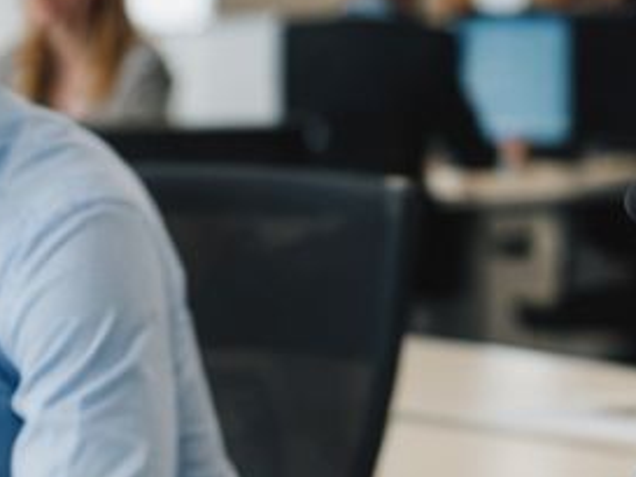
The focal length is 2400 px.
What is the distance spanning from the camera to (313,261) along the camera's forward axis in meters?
2.16

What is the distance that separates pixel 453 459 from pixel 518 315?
3.90 m

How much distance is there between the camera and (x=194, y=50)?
23.0 ft

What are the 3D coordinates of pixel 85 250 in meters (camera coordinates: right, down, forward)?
(-0.17, 0.01, 1.76)

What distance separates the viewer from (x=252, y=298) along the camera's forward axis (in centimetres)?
219

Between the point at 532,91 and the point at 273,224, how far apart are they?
5.62m

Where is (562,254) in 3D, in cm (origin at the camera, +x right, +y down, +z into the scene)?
(70, 5, 715)

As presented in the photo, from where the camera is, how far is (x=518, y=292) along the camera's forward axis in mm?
6743

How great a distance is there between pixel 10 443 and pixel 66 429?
178 mm

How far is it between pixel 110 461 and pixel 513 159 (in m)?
6.10

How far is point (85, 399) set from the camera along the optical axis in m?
1.68

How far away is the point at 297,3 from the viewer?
1341 centimetres

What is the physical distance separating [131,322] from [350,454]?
422 mm

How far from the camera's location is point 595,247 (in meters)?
7.15

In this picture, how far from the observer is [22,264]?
5.83ft

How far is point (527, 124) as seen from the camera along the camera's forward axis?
7.76 meters

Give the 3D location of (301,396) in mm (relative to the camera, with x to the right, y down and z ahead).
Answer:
(-14, 141, 2155)

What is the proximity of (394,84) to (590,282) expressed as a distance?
1.09 meters
